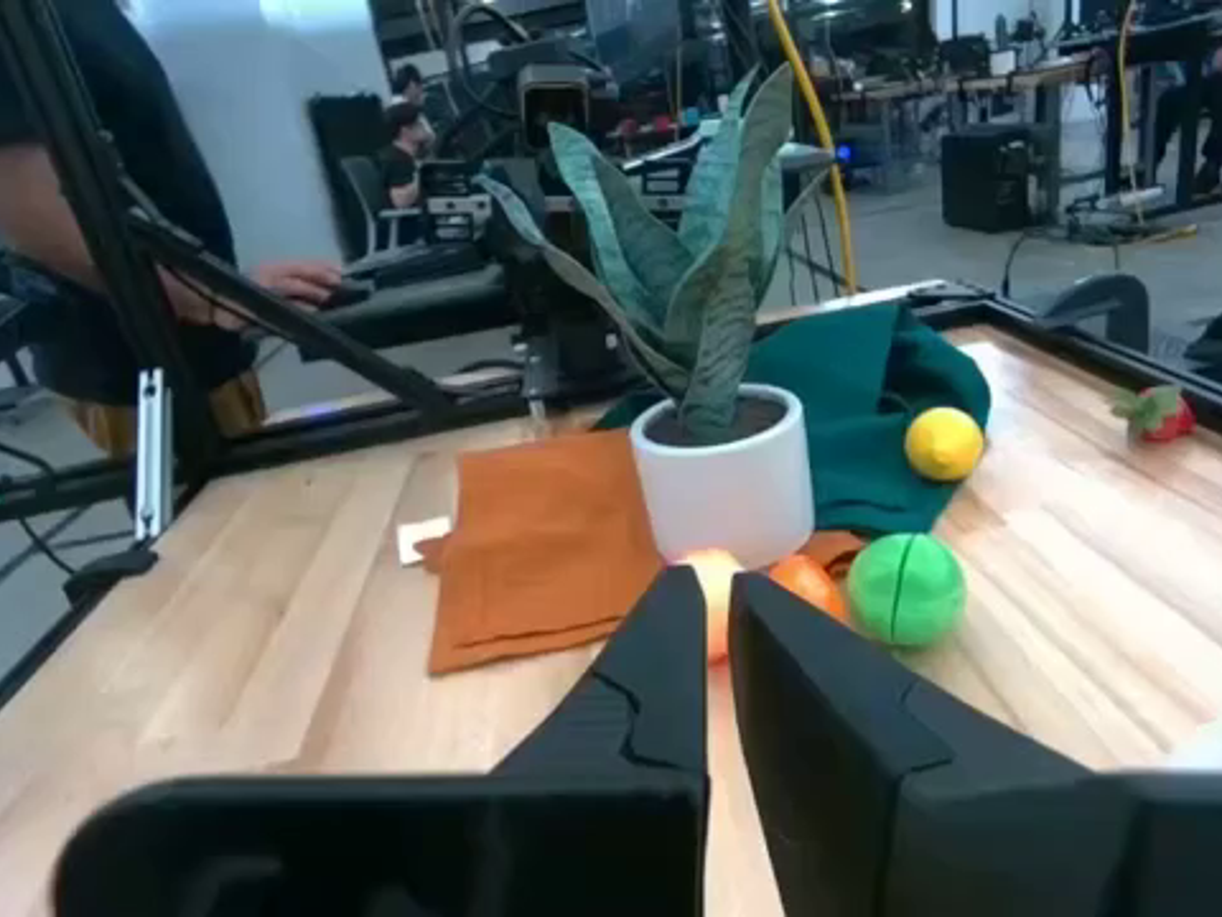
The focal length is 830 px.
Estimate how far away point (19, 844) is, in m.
0.357
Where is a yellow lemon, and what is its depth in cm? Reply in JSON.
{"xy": [945, 434], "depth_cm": 48.5}
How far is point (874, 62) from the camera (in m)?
5.326
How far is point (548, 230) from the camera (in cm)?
55.2
